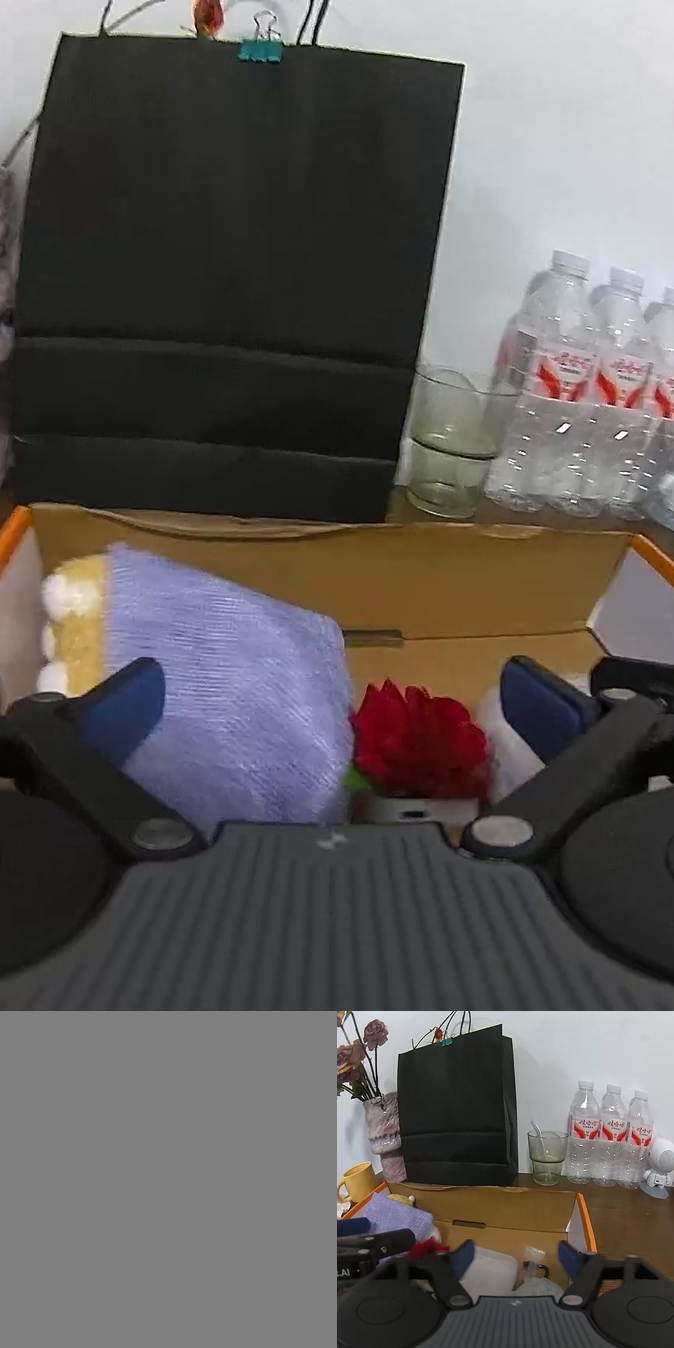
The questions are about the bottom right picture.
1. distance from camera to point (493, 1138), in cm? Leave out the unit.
34.5
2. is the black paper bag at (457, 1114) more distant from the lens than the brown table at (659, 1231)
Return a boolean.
true
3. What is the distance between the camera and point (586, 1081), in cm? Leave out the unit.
35.8
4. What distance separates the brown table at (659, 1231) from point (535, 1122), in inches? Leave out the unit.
13.7
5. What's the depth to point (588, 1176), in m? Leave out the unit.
0.410
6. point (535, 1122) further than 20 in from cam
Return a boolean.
false
